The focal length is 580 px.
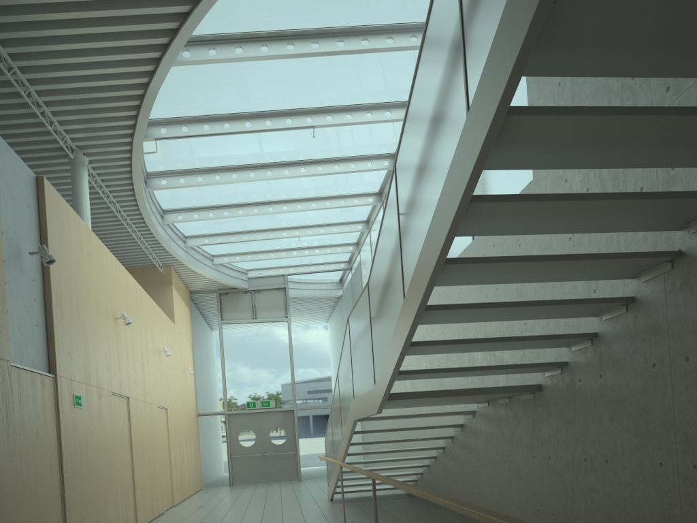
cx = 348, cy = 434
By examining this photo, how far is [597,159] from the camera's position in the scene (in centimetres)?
280

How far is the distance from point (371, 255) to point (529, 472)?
929 centimetres

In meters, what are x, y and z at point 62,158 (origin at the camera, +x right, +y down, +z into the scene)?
(-3.93, -3.79, 7.94)

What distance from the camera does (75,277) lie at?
6.74 metres

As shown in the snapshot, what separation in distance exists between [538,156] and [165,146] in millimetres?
7909

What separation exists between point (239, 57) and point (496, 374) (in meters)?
4.84

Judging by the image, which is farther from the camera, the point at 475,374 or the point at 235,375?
the point at 235,375

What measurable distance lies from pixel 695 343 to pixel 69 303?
6085 millimetres

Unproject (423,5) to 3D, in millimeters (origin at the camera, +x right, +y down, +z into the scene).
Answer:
(857, -4887, 6592)

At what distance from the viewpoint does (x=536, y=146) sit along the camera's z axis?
8.62ft

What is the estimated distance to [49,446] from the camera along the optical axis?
571 cm

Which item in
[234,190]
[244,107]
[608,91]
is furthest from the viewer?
[234,190]

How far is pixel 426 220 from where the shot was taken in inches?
133

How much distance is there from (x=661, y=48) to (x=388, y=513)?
7.14 meters

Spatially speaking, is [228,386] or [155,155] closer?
[155,155]

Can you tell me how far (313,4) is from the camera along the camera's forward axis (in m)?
6.31

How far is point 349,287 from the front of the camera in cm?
1718

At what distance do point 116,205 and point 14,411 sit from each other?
235 inches

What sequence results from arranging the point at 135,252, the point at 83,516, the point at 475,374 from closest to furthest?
the point at 475,374, the point at 83,516, the point at 135,252

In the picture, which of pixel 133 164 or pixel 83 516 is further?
pixel 133 164

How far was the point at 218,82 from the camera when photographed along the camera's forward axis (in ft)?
24.6

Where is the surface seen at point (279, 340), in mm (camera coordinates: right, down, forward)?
(-2020, -2743, 16910)

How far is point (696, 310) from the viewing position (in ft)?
11.2
